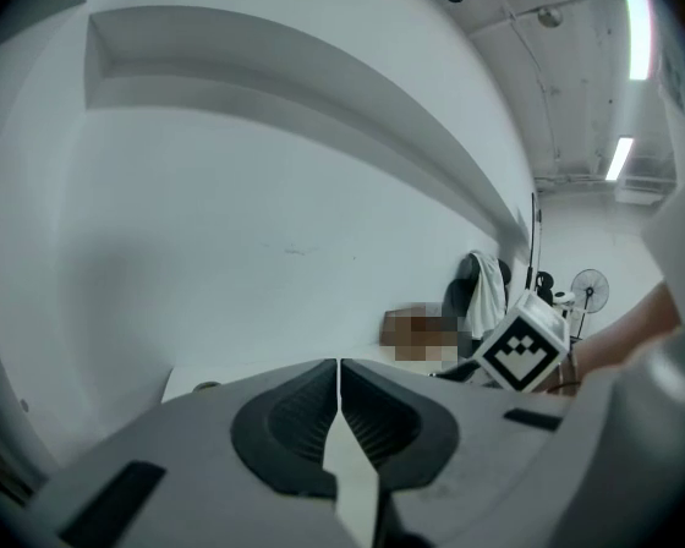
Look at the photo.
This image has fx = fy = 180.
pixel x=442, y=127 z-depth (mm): 451
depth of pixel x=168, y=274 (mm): 290
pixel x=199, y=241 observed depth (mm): 318
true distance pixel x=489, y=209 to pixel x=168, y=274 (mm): 1657
